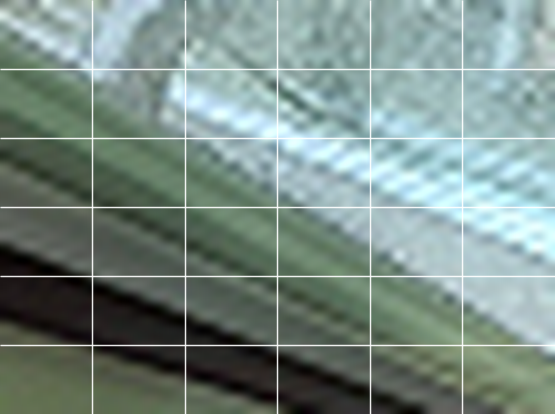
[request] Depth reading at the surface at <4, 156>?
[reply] 16.3cm.
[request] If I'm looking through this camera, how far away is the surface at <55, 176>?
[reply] Roughly 17.0cm.
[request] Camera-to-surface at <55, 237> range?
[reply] Estimated at 16.5cm.
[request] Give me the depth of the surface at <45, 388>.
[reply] About 17.9cm from the camera.
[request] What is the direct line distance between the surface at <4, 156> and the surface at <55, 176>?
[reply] Roughly 1.0cm.
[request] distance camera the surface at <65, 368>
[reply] Looks like 17.6cm.
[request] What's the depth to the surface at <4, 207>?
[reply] Its depth is about 15.9cm.
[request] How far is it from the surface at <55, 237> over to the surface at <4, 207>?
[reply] approx 1.0cm
